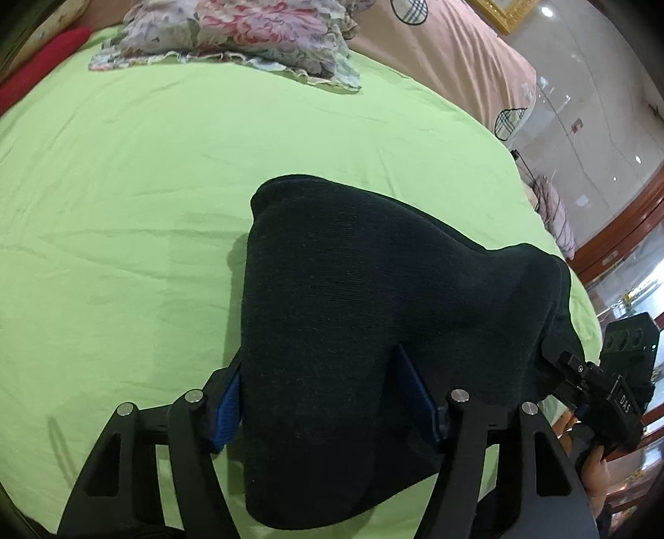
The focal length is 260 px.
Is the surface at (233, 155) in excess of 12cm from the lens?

Yes.

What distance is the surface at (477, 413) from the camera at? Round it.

6cm.

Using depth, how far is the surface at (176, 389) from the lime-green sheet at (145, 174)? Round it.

15cm.

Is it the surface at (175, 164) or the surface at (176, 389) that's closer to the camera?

The surface at (176, 389).

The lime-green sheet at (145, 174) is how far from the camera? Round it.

14cm.

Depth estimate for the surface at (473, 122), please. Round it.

52cm.

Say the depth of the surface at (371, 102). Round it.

35cm.

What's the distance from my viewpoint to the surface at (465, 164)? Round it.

38cm.

